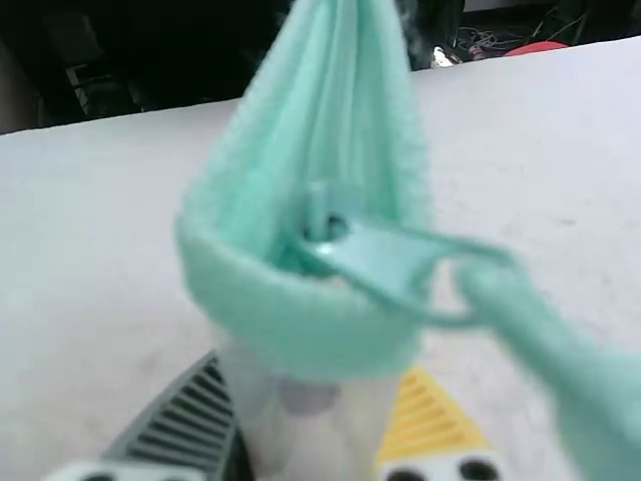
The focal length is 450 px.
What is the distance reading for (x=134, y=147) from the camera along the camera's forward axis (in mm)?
430

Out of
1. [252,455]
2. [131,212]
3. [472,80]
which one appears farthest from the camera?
[472,80]

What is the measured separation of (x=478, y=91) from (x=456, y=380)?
1.059 feet

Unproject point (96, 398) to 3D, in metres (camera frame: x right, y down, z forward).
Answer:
(-0.128, 0.094, 0.261)

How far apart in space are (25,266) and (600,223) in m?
0.424

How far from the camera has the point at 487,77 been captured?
1.588 feet

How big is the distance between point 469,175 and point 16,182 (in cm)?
39.5

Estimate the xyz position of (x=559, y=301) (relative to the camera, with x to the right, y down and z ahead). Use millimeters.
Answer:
(152, 42, 288)

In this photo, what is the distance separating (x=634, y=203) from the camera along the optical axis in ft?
1.128

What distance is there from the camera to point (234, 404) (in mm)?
135

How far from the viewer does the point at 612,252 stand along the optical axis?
313 millimetres

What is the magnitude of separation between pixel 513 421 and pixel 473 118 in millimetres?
289

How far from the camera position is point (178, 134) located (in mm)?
440

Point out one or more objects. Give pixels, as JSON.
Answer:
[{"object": "mint strap", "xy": [541, 332]}]

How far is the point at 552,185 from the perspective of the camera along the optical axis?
0.363m

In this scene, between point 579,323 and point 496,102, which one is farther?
point 496,102

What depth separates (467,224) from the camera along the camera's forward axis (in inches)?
13.35

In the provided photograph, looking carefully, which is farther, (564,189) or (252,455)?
(564,189)
